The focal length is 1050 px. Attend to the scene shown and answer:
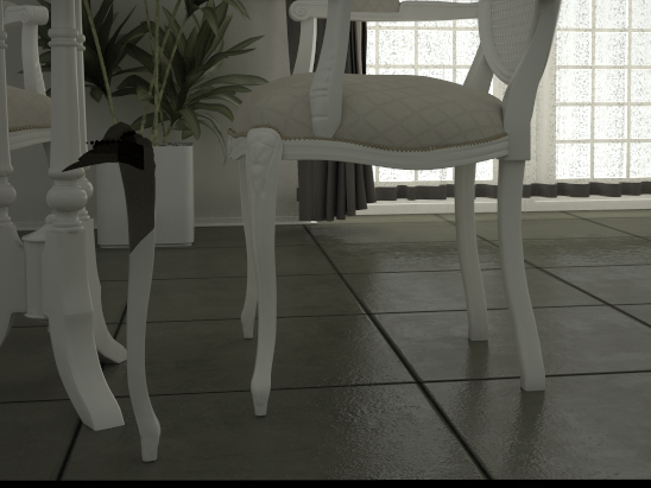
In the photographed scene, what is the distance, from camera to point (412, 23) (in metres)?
4.21

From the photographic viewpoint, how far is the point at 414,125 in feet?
5.74

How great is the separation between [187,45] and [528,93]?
7.41 feet

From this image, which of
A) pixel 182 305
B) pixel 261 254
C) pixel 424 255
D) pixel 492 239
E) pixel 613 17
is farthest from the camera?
pixel 613 17

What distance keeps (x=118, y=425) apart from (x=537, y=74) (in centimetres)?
92

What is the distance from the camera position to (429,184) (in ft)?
14.2

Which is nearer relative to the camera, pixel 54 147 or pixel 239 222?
pixel 54 147

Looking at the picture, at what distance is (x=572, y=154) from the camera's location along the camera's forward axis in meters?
4.38

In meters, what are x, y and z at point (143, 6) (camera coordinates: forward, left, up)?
(4.18, 0.73, 0.95)

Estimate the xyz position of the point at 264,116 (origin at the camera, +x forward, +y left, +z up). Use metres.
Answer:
(1.71, 0.10, 0.21)

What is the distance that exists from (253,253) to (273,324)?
12 centimetres

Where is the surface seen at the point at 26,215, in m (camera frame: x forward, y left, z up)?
(4.24, 1.18, 0.12)

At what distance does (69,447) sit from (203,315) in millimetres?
953

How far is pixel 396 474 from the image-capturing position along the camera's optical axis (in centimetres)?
149

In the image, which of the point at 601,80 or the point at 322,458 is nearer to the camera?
the point at 322,458

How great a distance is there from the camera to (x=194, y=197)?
13.0 feet

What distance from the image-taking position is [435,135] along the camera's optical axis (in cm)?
176

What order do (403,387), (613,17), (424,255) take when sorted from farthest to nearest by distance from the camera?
1. (613,17)
2. (424,255)
3. (403,387)

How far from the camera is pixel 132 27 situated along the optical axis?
4.18 m

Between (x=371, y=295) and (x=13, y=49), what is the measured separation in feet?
6.90

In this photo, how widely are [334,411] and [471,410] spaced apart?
23 centimetres

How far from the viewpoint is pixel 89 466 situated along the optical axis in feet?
5.10

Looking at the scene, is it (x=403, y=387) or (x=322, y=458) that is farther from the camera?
(x=403, y=387)
